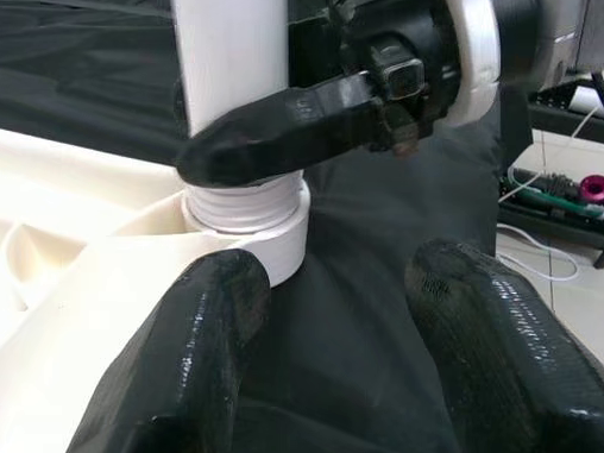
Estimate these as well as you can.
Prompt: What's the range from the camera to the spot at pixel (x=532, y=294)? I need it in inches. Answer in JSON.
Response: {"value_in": 2.8}

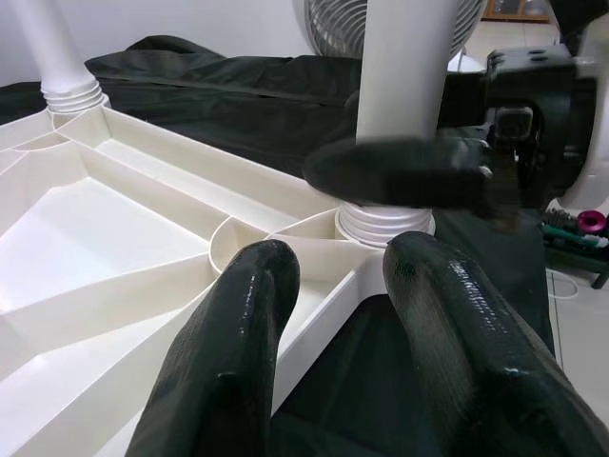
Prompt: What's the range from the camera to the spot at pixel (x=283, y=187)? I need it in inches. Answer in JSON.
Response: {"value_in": 10.2}

